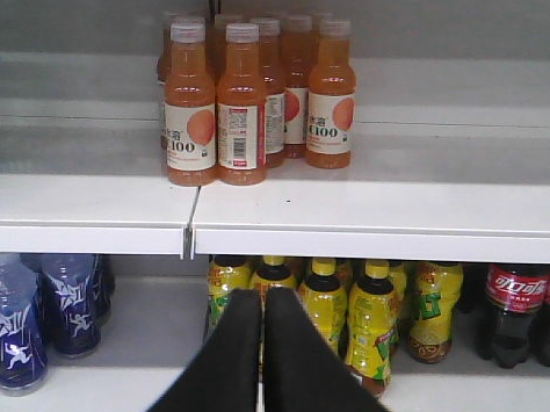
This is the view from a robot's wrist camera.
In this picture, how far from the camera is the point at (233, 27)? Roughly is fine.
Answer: Its depth is about 67cm.
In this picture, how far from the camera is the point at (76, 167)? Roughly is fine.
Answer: Its depth is about 78cm.
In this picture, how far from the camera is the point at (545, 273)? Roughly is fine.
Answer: Its depth is about 83cm.
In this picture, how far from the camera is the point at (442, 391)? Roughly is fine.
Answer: Its depth is about 84cm.
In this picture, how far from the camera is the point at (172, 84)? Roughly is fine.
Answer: Its depth is about 69cm.
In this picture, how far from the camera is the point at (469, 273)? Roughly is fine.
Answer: Its depth is about 92cm.
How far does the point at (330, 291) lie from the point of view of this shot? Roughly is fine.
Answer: The point at (330, 291) sits about 76cm away.
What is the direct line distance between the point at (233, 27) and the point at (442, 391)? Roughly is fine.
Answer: I get 58cm.
